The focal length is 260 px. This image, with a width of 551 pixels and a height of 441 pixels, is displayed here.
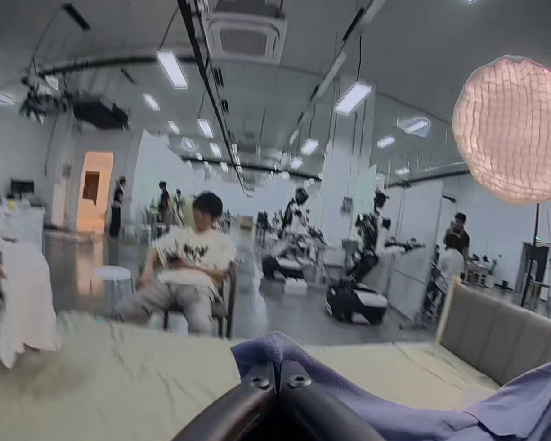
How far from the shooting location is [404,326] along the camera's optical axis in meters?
2.691

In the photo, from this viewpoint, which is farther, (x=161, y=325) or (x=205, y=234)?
(x=205, y=234)

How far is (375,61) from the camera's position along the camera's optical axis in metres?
5.047

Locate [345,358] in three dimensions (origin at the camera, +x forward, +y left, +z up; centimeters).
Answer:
(97.0, -30.6, -59.3)

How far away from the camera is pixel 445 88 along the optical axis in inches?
193.65

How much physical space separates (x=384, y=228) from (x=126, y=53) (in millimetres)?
5767

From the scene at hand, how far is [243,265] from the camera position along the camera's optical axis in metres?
5.019

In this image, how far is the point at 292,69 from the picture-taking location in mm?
5968

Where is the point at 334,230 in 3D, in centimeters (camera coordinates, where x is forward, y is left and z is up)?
(611.2, -144.6, -22.1)

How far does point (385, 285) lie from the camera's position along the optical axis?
362.5 centimetres

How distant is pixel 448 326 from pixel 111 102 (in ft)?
24.990

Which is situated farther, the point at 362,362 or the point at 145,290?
the point at 145,290

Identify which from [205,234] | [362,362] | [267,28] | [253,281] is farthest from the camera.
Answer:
[253,281]

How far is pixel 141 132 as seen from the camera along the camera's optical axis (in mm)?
6438

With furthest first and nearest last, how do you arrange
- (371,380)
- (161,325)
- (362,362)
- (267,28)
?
(267,28), (161,325), (362,362), (371,380)

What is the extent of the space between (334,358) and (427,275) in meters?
2.272

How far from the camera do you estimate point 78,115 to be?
524.5cm

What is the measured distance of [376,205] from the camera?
2894 millimetres

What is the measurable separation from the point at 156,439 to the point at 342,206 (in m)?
6.183

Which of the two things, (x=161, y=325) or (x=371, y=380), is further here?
(x=161, y=325)

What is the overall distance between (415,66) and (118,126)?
25.485 feet

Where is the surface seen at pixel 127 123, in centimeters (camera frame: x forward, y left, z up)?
(630.2, 421.5, 289.7)

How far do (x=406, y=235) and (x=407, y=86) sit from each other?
15.358ft
